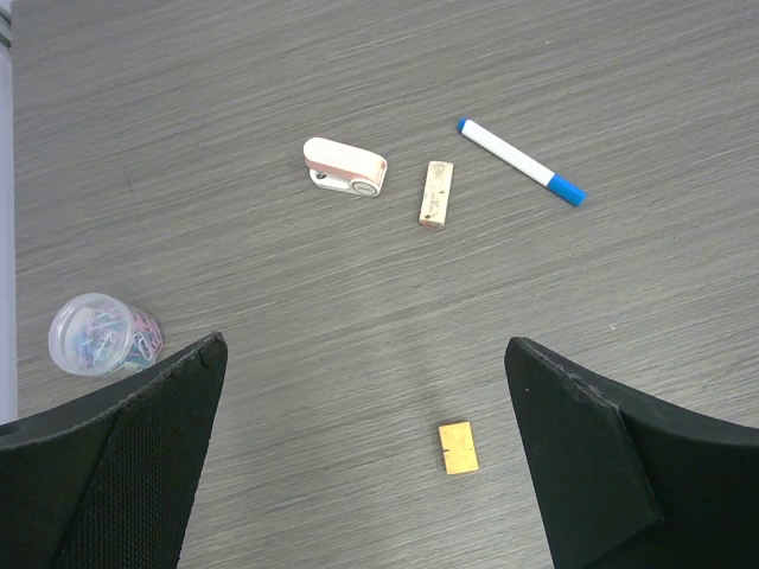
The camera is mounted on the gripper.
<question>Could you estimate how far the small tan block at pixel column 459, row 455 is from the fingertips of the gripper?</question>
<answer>202 millimeters</answer>
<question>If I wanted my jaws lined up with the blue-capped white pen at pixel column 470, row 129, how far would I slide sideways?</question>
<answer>Right 81 millimeters</answer>
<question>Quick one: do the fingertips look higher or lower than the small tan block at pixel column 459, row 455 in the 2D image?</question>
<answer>Higher</answer>
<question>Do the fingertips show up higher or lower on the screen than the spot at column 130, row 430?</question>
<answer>Higher</answer>
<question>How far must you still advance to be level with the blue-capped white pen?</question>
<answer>271 millimeters</answer>
